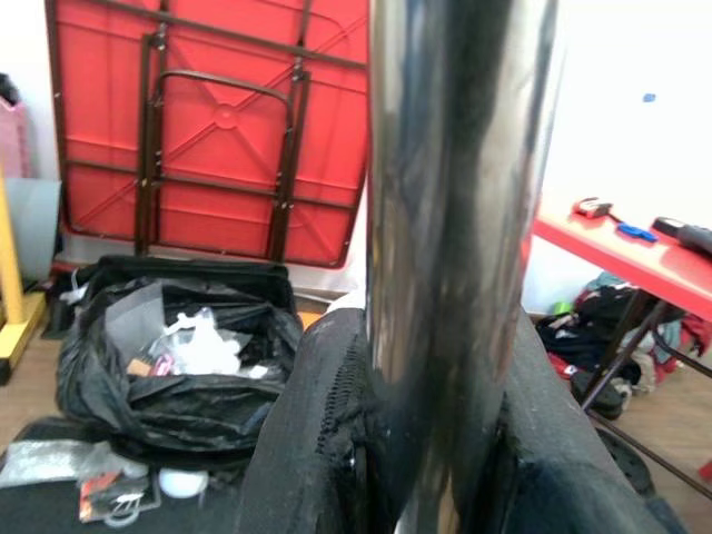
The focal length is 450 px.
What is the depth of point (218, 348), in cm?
101.6
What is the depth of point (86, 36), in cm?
109.3
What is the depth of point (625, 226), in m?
0.834
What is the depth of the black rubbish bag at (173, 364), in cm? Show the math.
Actual size ≈ 40.9 cm
Endpoints: (140, 460), (204, 280)
Apparent size = sqrt((204 - 140)^2 + (460 - 280)^2) = 191 px
Distance from the camera = focal length * actual size / apparent size = 450 * 40.9 / 191 = 96.4 cm
